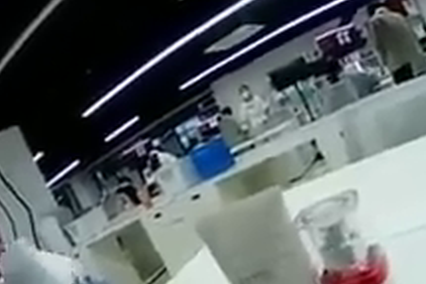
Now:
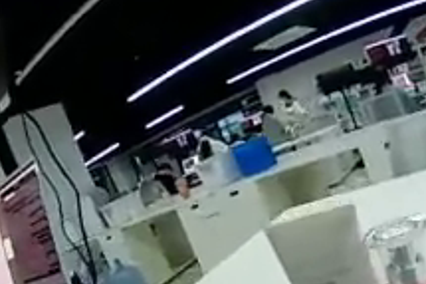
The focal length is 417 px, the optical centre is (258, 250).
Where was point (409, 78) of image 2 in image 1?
[361, 65]
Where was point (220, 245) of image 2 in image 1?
[184, 250]
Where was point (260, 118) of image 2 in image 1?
[217, 120]
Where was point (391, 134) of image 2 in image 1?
[345, 121]
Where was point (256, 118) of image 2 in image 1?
[213, 120]
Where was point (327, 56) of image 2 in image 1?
[280, 51]
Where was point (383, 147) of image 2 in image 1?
[338, 136]
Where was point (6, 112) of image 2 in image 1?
out of view
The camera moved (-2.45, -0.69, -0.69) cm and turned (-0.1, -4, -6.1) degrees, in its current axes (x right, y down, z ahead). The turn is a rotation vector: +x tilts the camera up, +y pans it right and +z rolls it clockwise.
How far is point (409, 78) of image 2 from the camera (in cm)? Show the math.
Match in image 1: (361, 65)
Lens distortion: too large to triangulate
Depth by eye ≈ 435.5 cm
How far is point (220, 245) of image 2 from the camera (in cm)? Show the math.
Match in image 1: (184, 250)
Lens distortion: small
With the camera's turn undone = (184, 250) rotated by (0.1, 4, 6.1) degrees = (214, 243)
Parallax in x = 214 - 220 = -6 px, too small to triangulate
Depth by eye ≈ 315.8 cm
